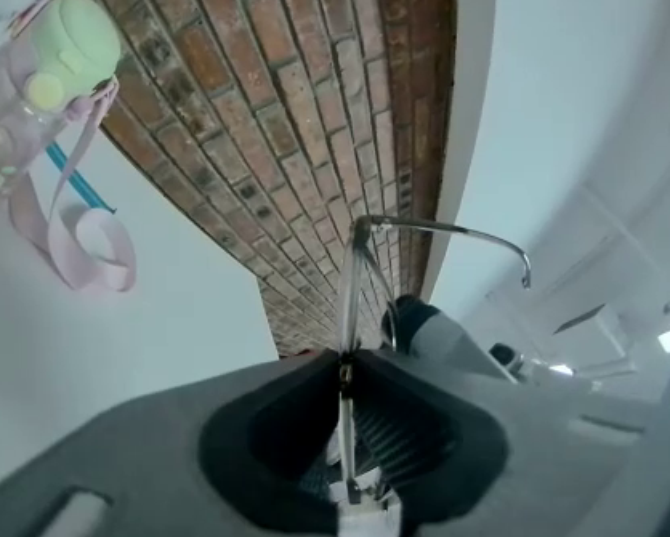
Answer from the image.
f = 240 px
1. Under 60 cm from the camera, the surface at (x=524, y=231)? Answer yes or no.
No.
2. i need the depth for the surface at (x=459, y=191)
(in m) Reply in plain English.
The distance from the camera to the surface at (x=459, y=191) is 0.690 m.
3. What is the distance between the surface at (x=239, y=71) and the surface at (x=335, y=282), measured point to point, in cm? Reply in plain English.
The estimated distance from the surface at (x=335, y=282) to the surface at (x=239, y=71) is 89.2 cm.
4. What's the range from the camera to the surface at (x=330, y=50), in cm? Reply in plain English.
The surface at (x=330, y=50) appears at a camera distance of 33.6 cm.
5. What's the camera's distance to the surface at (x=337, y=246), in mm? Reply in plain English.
The surface at (x=337, y=246) appears at a camera distance of 867 mm.
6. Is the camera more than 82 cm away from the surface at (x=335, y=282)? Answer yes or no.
Yes.
